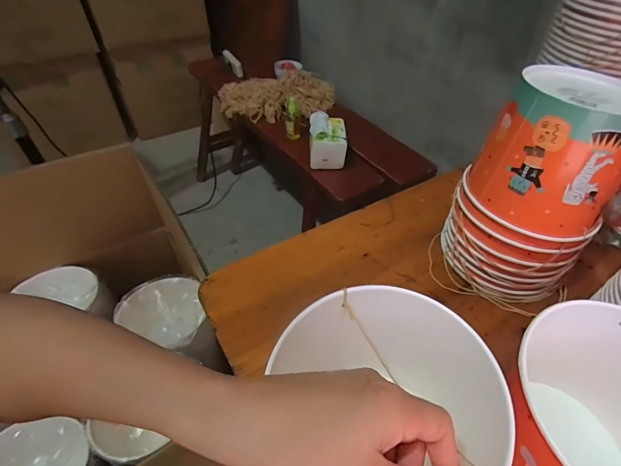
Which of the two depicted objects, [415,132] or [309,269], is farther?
[415,132]

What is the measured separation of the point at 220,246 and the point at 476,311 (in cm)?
106.7

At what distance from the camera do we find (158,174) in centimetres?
163.4

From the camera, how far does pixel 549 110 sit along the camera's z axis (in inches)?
12.51

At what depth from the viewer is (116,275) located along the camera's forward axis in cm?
86.5

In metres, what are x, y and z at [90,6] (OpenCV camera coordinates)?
(-0.835, -0.868, 1.456)

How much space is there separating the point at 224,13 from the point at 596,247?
5.520ft

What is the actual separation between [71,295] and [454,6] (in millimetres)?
1151

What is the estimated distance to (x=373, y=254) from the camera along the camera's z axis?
0.495 m

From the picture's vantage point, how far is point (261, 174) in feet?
5.587

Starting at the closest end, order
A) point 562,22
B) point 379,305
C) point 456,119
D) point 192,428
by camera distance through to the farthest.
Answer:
point 192,428
point 379,305
point 562,22
point 456,119

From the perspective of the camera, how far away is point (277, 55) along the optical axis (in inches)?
63.20

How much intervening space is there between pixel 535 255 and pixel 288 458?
355 millimetres

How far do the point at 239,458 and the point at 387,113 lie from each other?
1.204 metres

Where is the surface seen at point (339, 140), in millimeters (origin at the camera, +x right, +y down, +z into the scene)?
(80, -239, 921)

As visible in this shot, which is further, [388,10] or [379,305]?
[388,10]

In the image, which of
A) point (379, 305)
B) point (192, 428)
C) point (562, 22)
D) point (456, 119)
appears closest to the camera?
point (192, 428)

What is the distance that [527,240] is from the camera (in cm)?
37.7

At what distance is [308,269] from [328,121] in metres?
0.597

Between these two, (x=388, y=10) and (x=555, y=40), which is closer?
(x=555, y=40)

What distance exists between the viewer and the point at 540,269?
1.288ft

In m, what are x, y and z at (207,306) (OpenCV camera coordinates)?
(-0.120, 0.087, 0.434)

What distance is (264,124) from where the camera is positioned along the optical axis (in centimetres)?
114.4
